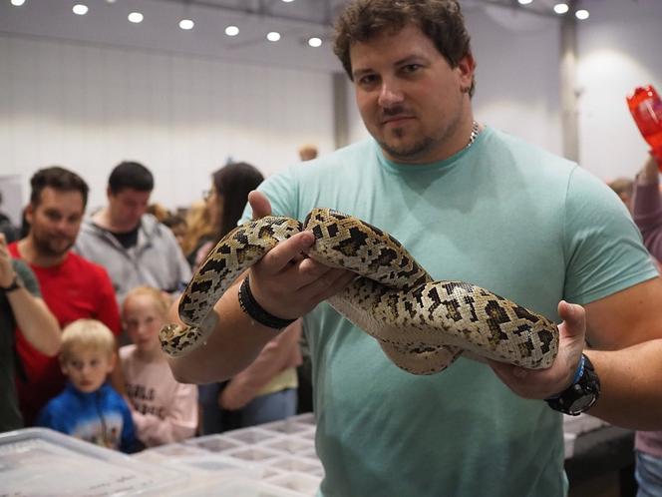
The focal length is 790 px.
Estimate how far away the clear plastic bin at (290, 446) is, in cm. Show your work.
Opposite edges: (266, 445), (314, 446)
Physical size ≈ 16.9 cm
Size in pixels = sqrt((314 - 266)^2 + (446 - 445)^2) = 48 px
Depth = focal length * physical size / size in pixels = 790 * 16.9 / 48 = 278.1 cm
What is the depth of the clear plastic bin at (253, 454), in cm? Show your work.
Opposite edges: (228, 454), (279, 455)
Physical size ≈ 17.0 cm
Size in pixels = sqrt((279 - 228)^2 + (455 - 454)^2) = 51 px
Depth = focal length * physical size / size in pixels = 790 * 17.0 / 51 = 263.3 cm
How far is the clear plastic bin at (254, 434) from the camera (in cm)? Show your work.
Opposite edges: (228, 435), (275, 436)
Physical size ≈ 17.6 cm
Size in pixels = sqrt((275 - 228)^2 + (436 - 435)^2) = 47 px
Depth = focal length * physical size / size in pixels = 790 * 17.6 / 47 = 295.8 cm
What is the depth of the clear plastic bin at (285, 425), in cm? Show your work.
Opposite edges: (264, 429), (314, 421)
Physical size ≈ 19.5 cm
Size in pixels = sqrt((314 - 264)^2 + (429 - 421)^2) = 51 px
Depth = focal length * physical size / size in pixels = 790 * 19.5 / 51 = 302.1 cm
